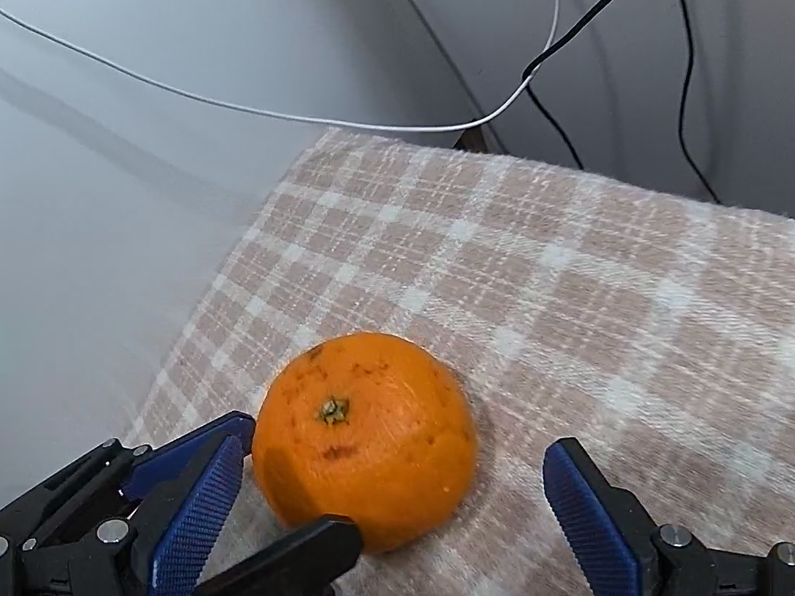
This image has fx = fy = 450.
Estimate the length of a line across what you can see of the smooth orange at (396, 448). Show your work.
True span ≈ 6.9 cm
Endpoints: (262, 406), (473, 472)
Apparent span = √((473 − 262)² + (472 − 406)²) = 221 px
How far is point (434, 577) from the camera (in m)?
0.136
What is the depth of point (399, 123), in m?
0.374
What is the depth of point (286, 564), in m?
0.095
